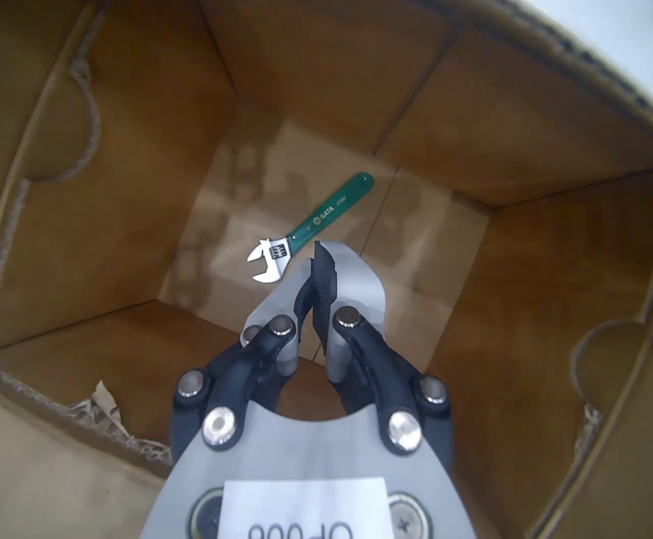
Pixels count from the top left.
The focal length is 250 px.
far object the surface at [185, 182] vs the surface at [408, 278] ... The surface at [408, 278].
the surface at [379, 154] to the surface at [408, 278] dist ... 13 cm.
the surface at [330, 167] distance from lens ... 25 cm.
